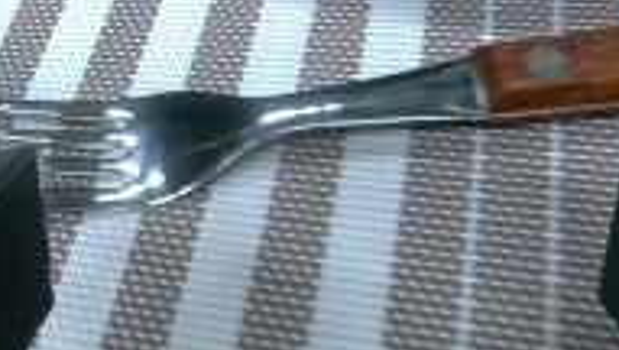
Operator: From where this photo was taken, how far away is the surface at (105, 111)?
Robot: About 138 mm.
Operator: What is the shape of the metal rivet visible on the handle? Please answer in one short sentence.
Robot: The rivet is round.
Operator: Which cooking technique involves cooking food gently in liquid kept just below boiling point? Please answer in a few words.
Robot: Simmering or poaching
Operator: Distance of the fork at pixel (218, 134) from the lens?
Robot: Somewhere near 129 mm.
Operator: I'd like the distance from the camera to the surface at (257, 147).
Robot: I'd say 131 mm.
Operator: Find the depth of the surface at (192, 89).
Robot: 139 mm, roughly.
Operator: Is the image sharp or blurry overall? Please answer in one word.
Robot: Blurry
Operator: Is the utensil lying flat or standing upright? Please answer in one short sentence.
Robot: The utensil is lying flat.
